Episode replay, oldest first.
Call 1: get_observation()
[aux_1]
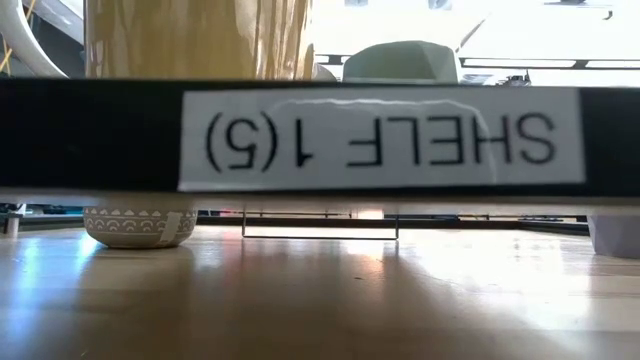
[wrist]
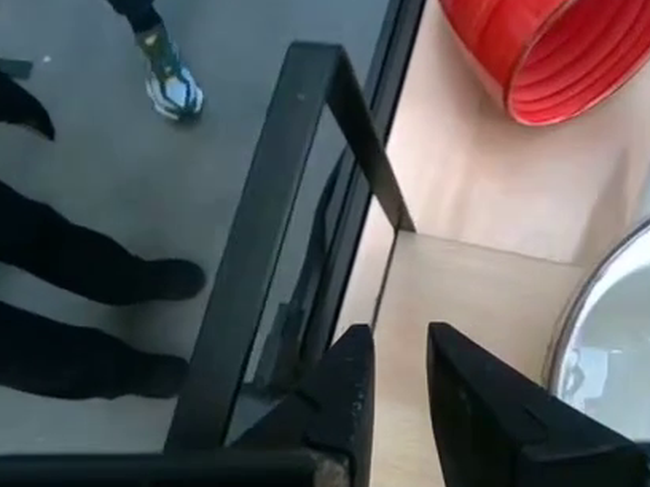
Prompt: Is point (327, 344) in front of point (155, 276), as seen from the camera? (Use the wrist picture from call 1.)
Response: Yes

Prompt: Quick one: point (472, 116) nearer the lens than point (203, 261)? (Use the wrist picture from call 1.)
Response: Yes

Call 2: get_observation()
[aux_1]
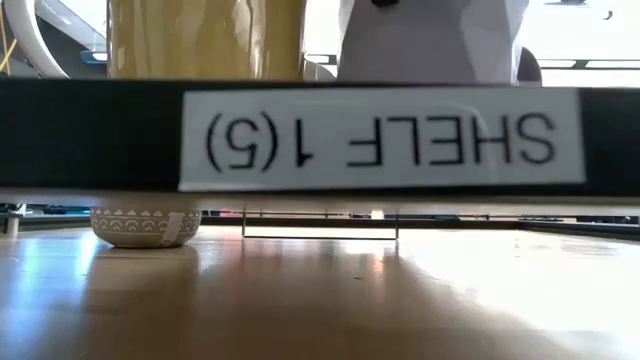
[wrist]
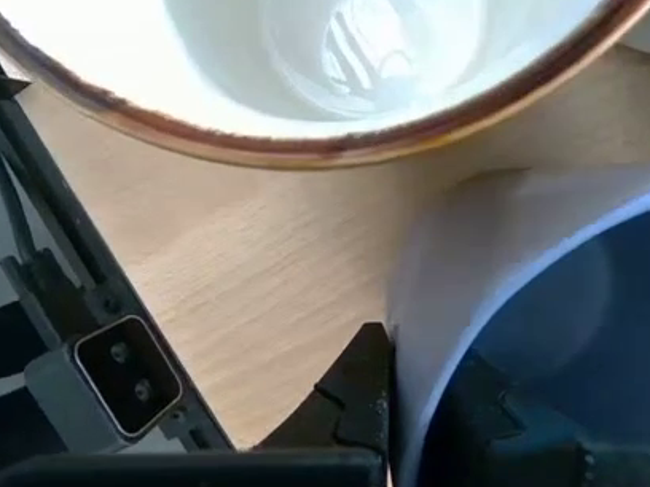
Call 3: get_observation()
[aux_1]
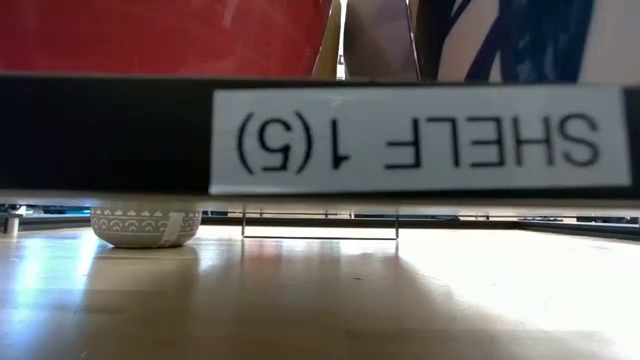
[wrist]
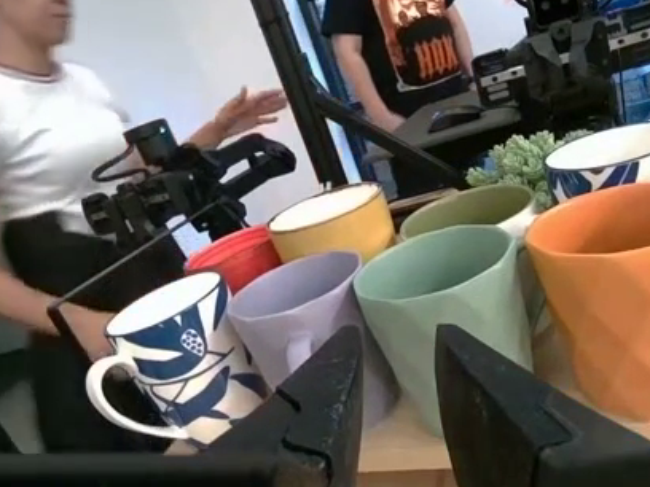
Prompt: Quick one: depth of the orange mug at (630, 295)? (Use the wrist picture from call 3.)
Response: 0.21 metres

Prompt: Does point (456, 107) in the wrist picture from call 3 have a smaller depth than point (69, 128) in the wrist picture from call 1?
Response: Yes

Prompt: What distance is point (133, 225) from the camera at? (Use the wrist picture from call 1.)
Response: 1.31 metres

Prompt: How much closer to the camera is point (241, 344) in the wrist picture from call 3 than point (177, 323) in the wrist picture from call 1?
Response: 0.87 metres

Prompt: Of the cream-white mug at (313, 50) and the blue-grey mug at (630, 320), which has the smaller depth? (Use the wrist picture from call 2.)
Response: The blue-grey mug

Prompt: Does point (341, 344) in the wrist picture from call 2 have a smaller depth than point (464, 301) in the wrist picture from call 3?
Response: Yes

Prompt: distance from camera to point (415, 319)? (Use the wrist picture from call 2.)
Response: 0.09 metres

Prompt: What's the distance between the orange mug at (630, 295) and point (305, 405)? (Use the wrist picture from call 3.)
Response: 0.20 metres

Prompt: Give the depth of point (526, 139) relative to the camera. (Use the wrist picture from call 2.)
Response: 0.16 metres

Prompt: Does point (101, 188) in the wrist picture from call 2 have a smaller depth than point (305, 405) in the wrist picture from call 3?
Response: No

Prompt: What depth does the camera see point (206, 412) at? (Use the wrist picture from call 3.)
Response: 0.34 metres

